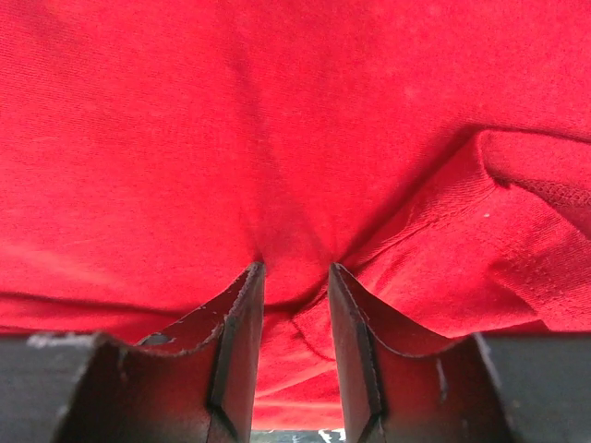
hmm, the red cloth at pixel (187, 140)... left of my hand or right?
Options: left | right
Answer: left
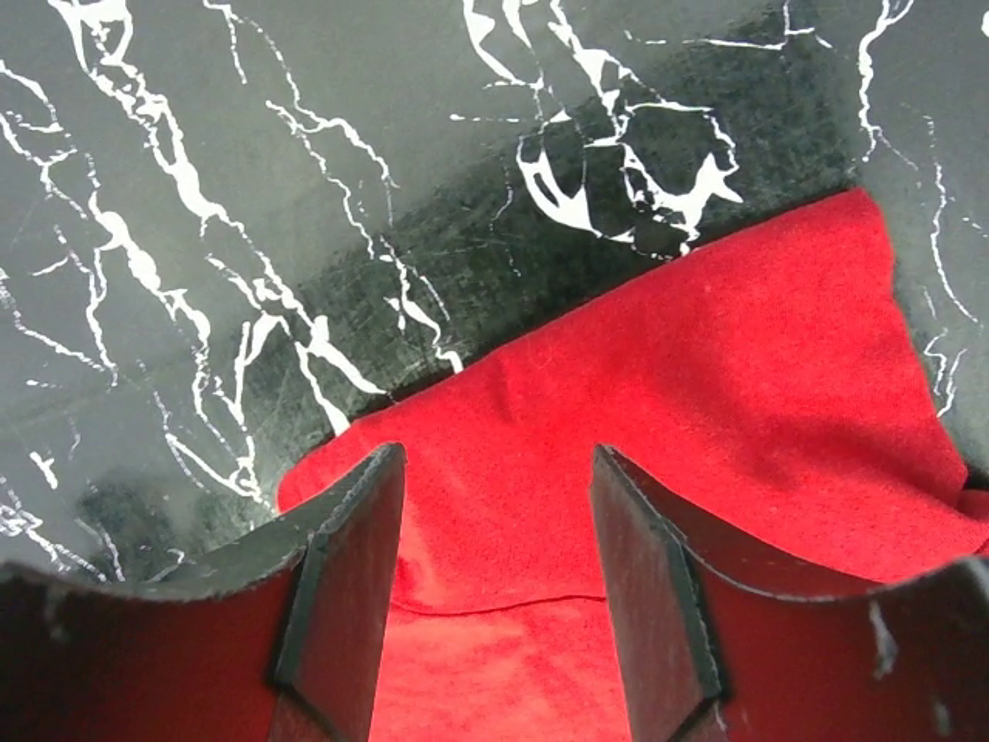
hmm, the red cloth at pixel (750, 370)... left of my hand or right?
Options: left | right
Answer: right
